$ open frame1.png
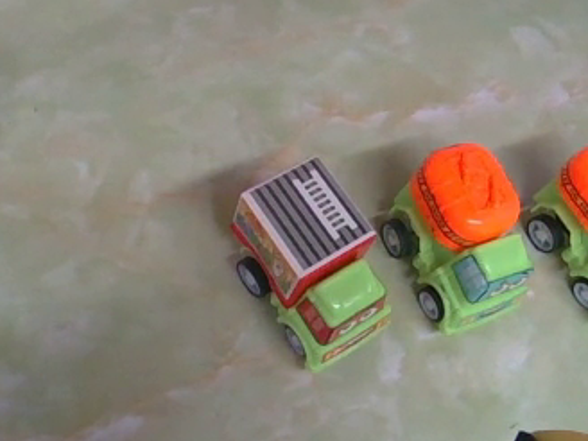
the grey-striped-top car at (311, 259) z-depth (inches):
7.3
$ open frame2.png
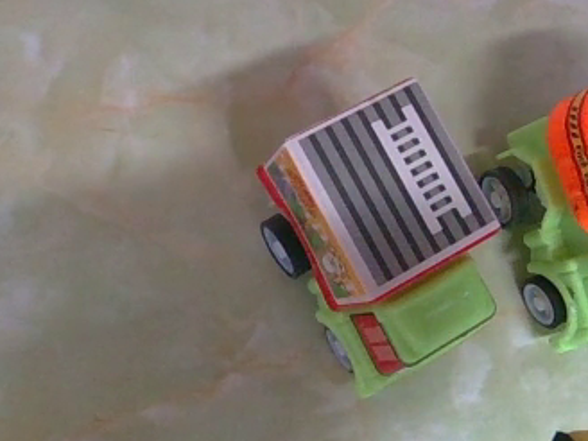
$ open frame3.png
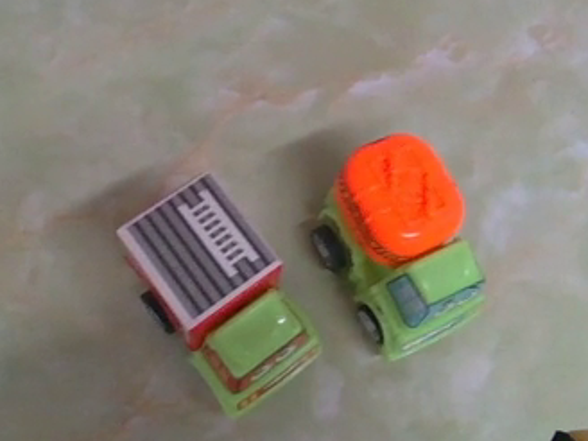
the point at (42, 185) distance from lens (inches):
7.7
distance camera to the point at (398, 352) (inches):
7.1
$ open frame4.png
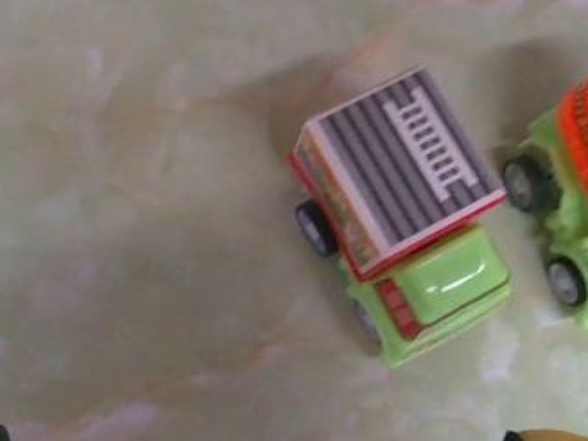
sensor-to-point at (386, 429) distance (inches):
6.0
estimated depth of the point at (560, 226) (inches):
6.1
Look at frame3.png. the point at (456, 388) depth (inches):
7.4
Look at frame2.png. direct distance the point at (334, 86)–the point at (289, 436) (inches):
2.9
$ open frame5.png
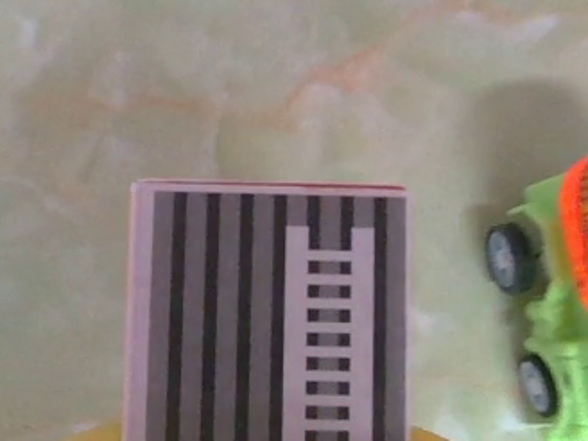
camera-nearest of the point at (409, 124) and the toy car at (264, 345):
toy car at (264, 345)
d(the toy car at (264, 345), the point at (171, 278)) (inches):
0.4
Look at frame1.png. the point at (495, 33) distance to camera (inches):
11.0
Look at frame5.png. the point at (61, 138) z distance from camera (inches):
5.3
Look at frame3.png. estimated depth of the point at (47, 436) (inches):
6.9
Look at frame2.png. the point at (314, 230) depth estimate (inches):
4.6
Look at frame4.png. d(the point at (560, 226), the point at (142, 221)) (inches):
3.6
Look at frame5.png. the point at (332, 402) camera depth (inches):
2.6
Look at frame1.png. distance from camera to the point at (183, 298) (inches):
8.3
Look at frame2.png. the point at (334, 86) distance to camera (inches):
6.0
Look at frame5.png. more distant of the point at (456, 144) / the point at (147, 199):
point at (456, 144)
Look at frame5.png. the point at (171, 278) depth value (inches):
2.6
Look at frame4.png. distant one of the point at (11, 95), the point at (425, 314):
point at (11, 95)
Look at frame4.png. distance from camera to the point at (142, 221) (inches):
6.1
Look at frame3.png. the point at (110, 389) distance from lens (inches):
7.1
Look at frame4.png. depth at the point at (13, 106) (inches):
6.3
